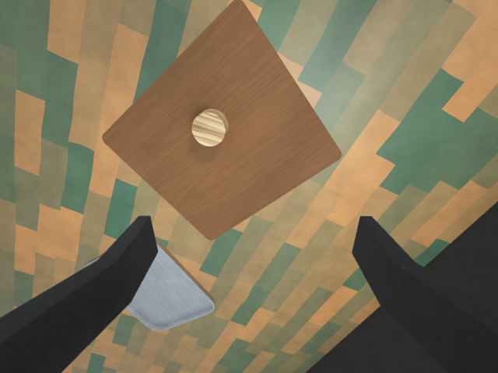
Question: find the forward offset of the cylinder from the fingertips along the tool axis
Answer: 27.1 centimeters.

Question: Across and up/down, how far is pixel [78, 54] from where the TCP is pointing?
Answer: 26.7 centimeters to the left and 9.4 centimeters up.

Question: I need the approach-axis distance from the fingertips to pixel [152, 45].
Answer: 31.2 centimeters.

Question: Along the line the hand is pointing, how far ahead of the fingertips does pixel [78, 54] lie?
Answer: 31.5 centimeters.

